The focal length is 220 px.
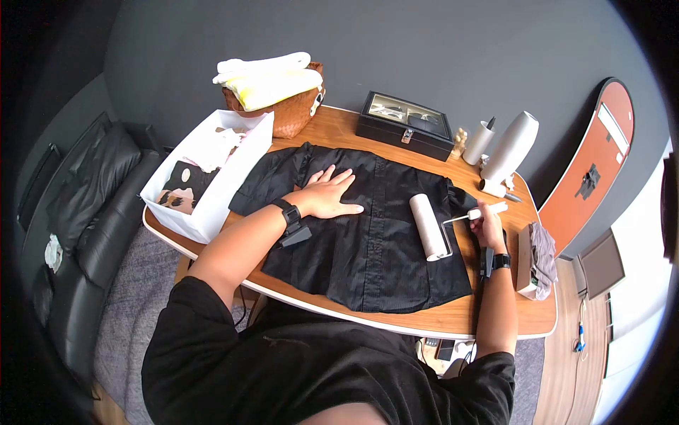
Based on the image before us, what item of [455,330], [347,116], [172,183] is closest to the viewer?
[455,330]

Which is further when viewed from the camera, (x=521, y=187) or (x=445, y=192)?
(x=521, y=187)

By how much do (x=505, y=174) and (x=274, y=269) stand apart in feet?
2.690

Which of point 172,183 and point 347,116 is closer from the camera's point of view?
point 172,183

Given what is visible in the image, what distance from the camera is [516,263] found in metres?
0.471

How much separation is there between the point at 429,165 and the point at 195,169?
26.06 inches

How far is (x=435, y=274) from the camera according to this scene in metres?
0.438

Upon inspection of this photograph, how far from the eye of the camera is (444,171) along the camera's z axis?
641 millimetres

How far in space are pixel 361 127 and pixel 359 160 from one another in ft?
0.500

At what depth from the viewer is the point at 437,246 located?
44.4 cm

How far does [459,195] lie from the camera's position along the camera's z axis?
0.566 meters

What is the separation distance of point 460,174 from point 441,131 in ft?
0.578

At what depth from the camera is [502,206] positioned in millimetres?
454

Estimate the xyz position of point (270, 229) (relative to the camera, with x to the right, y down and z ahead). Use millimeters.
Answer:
(-140, 40, 382)

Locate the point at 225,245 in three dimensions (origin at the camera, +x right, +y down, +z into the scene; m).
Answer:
(-0.212, 0.067, 0.333)

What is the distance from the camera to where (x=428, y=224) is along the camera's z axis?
47.0cm

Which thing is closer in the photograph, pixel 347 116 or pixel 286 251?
pixel 286 251

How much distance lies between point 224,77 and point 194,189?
299 millimetres

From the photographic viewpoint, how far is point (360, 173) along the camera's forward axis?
0.583 metres

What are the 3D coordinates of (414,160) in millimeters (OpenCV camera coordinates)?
(211, -144, 643)

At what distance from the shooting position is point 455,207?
540 millimetres

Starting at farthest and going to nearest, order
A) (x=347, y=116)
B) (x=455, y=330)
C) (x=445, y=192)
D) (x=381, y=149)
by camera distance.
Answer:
1. (x=347, y=116)
2. (x=381, y=149)
3. (x=445, y=192)
4. (x=455, y=330)

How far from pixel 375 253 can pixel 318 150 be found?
1.062 feet
